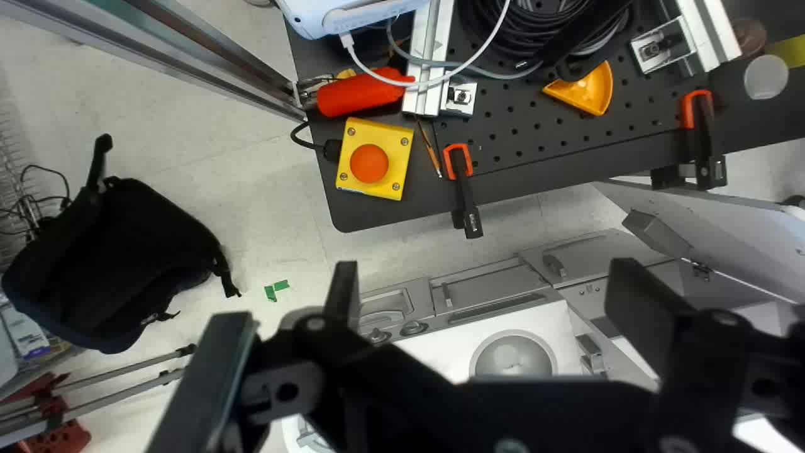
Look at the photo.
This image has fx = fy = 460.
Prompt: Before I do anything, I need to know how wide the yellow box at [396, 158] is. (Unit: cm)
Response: 7.4

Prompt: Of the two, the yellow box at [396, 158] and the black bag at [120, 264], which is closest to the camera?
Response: yellow box

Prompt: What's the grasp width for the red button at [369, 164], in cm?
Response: 3.9

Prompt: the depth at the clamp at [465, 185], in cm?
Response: 51.7

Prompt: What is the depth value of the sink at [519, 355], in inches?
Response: 34.2

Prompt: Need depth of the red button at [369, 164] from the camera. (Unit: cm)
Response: 46.4

